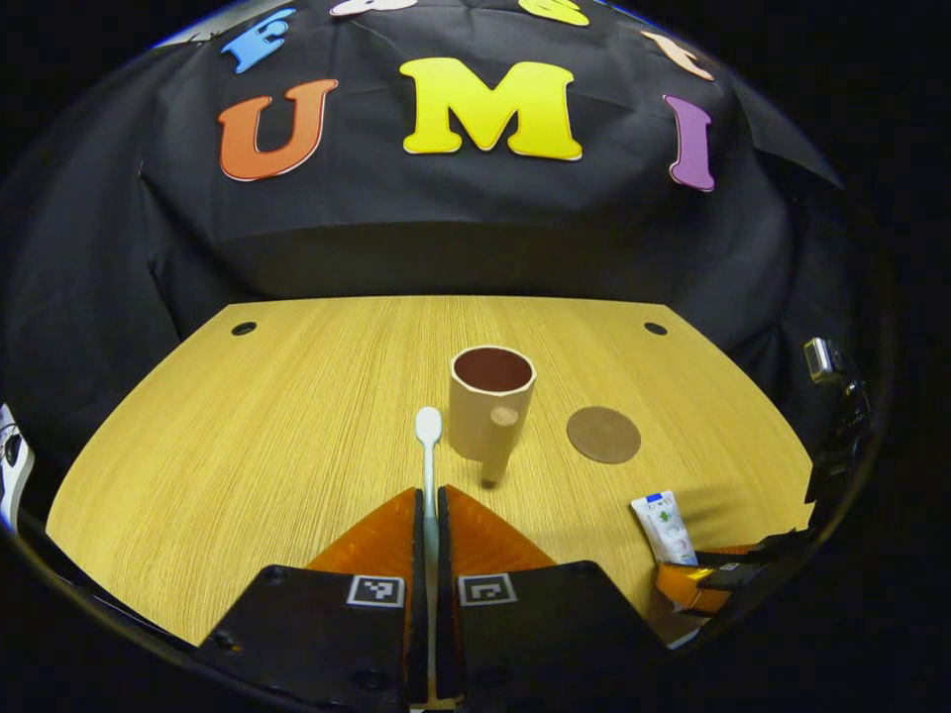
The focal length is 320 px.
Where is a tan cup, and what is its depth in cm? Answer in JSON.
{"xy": [494, 372], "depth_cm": 30.2}
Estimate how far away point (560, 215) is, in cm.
51.7
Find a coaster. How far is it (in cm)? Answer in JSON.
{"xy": [604, 434], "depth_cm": 30.5}
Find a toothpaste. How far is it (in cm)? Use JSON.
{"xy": [657, 511], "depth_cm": 20.1}
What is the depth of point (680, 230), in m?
0.474
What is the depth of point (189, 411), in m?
0.329
